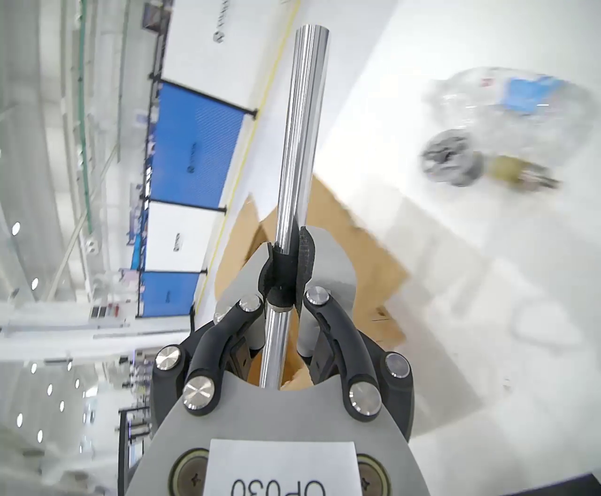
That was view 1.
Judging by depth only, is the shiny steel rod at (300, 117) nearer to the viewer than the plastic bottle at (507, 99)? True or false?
true
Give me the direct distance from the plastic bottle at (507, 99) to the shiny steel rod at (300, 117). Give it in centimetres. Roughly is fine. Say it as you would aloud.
twenty-three centimetres
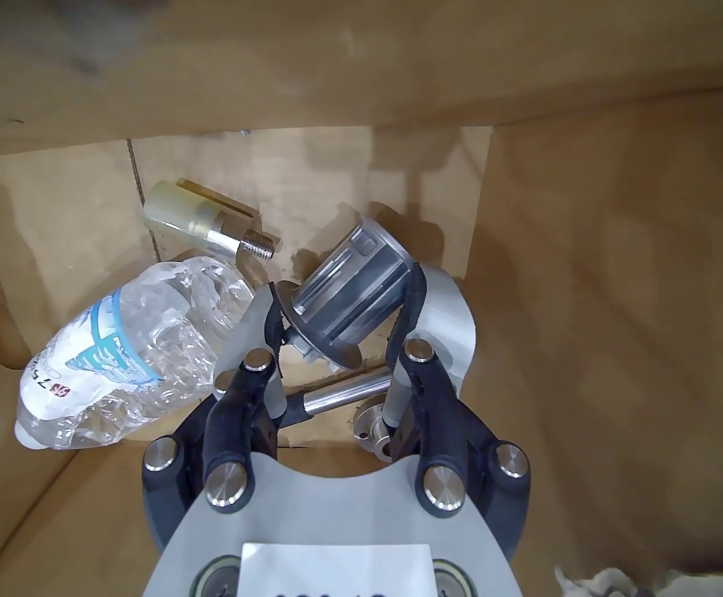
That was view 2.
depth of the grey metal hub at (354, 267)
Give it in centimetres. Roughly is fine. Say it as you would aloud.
twelve centimetres
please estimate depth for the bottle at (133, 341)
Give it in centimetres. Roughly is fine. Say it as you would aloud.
twelve centimetres
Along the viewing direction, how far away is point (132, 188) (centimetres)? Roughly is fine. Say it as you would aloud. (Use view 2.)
thirteen centimetres
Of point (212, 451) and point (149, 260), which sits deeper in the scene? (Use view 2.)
point (149, 260)
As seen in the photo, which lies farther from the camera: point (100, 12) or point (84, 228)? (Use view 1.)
point (84, 228)
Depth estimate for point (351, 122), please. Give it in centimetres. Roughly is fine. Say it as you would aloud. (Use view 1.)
forty-five centimetres
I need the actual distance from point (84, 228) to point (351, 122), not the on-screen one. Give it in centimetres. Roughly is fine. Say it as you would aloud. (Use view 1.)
four hundred ninety-one centimetres
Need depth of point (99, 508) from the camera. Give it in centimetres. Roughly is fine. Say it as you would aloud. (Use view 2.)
seventeen centimetres
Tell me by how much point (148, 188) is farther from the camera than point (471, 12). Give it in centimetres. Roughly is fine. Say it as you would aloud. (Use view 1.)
two hundred sixty-four centimetres
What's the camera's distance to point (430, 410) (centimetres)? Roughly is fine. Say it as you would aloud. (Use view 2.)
seven centimetres
